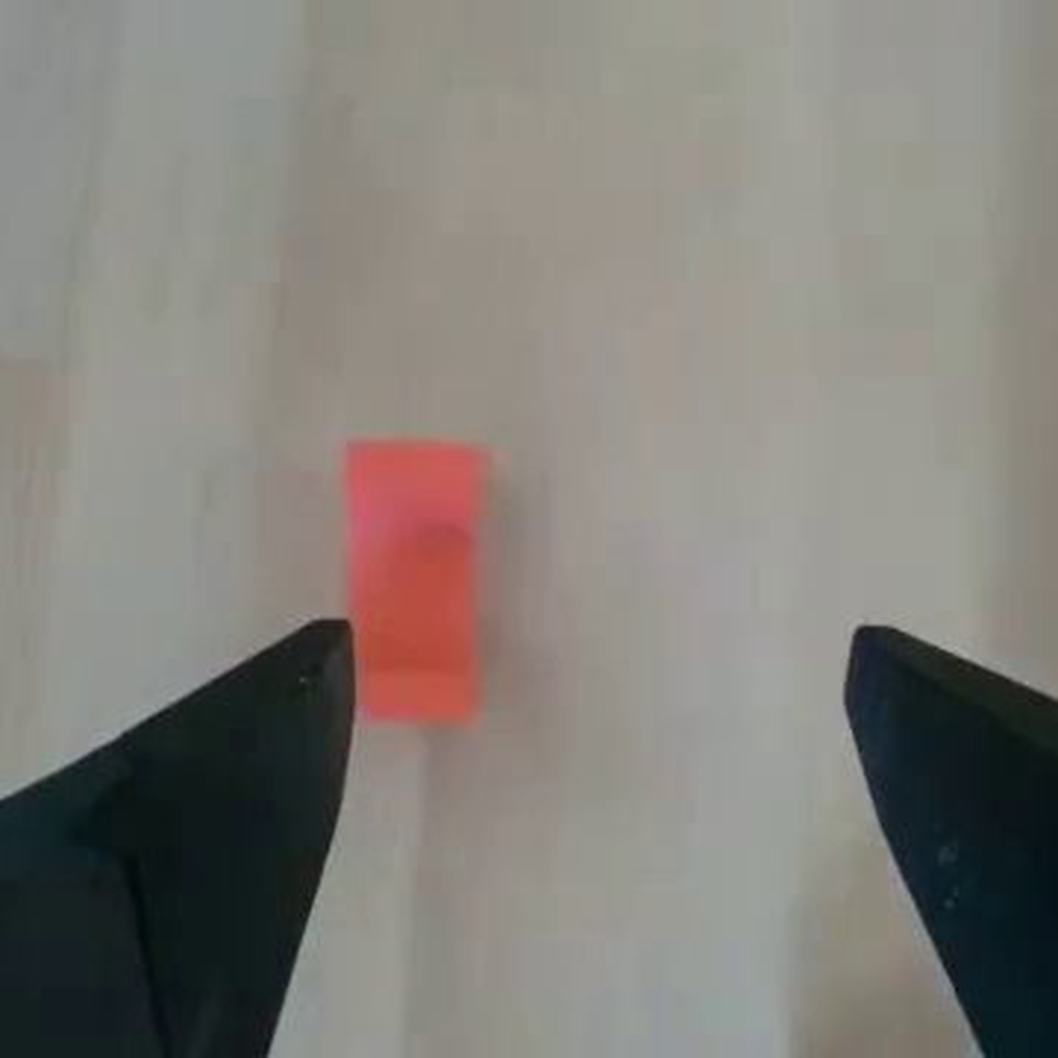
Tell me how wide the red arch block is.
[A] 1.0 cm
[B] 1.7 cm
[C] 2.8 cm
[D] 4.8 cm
[C] 2.8 cm
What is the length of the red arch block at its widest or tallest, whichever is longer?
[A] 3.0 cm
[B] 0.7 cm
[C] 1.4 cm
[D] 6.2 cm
[D] 6.2 cm
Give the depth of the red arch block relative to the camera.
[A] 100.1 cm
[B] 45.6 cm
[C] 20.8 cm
[C] 20.8 cm
